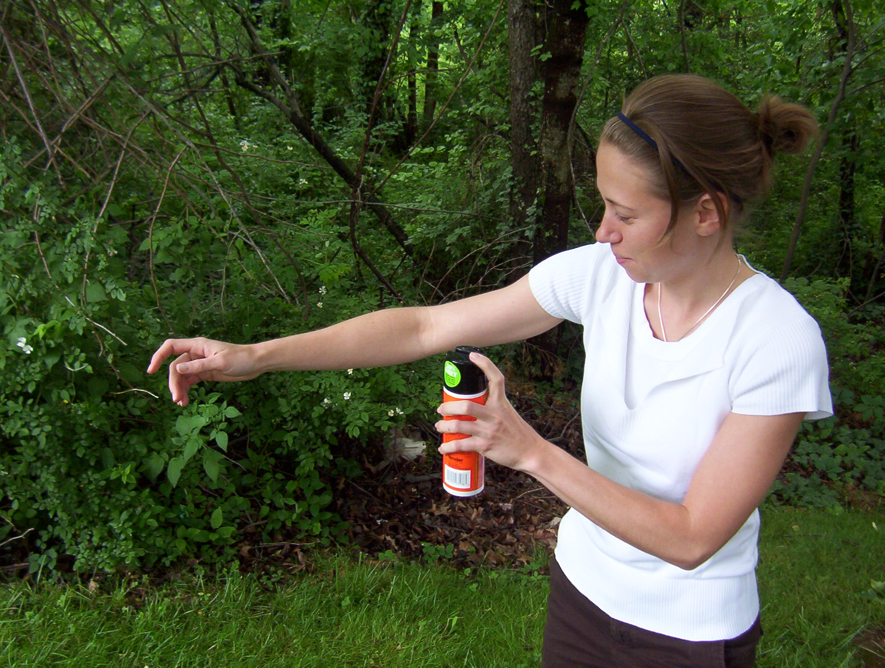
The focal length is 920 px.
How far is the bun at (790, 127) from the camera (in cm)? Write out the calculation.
Opposite edges: (757, 128), (818, 128)
True size ≈ 8.1 cm
Size in the image = 818 - 757 = 61 px
Distance from the camera = focal length × true size / size in the image = 920 × 8.1 / 61 = 122.2 cm
